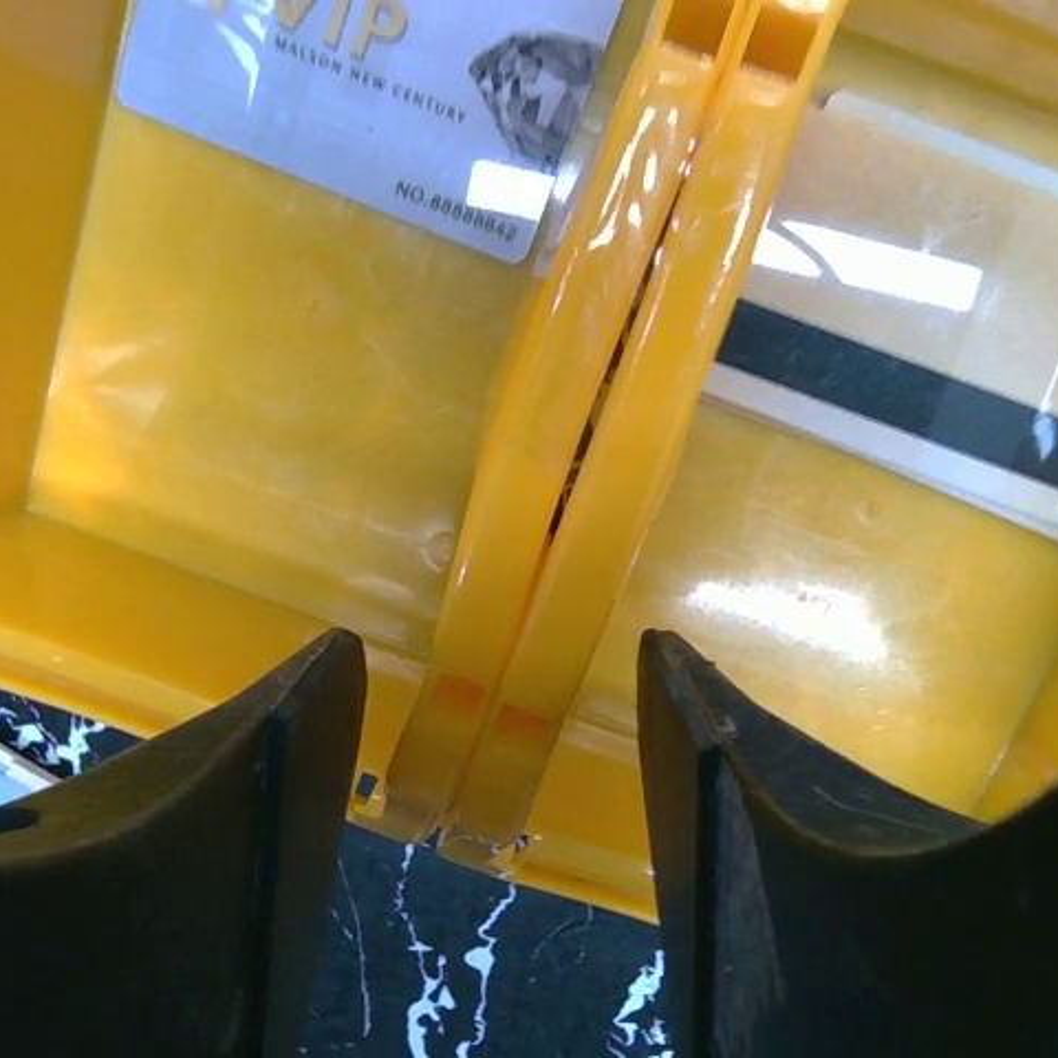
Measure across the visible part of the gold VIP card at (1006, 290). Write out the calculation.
Actual size ≈ 6.1 cm
Endpoints: (933, 484), (1052, 171)
Size in the image = √((1052 − 933)² + (484 − 171)²) = 335 px
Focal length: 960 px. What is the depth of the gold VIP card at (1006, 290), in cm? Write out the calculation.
Depth = focal length × actual size ÷ size in the image = 960 × 6.1 ÷ 335 = 17.5 cm
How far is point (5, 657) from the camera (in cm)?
16.7
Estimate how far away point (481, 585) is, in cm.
12.7
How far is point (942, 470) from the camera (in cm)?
18.9
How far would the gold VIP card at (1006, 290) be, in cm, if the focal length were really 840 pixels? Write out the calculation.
Depth = focal length × actual size ÷ size in the image = 840 × 6.1 ÷ 335 = 15.3 cm
